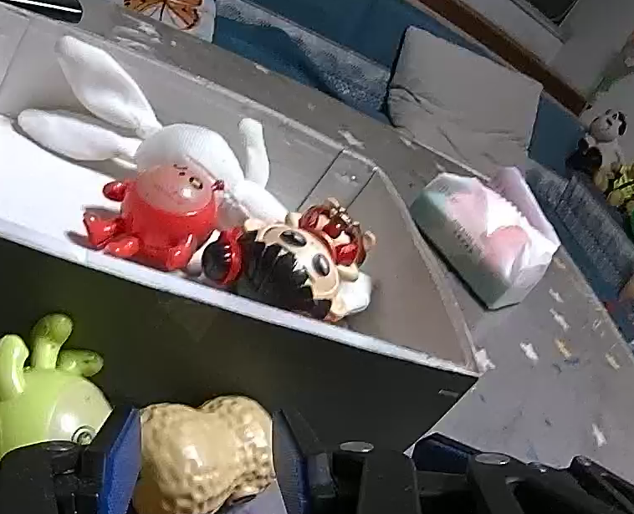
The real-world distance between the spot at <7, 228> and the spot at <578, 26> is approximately 3289 mm.
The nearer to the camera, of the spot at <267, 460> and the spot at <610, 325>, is the spot at <267, 460>.
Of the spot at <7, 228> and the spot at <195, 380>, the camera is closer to the spot at <7, 228>.
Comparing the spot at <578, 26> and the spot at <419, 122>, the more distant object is the spot at <578, 26>.
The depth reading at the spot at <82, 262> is 186 mm.
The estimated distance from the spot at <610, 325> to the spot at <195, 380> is 649 mm.
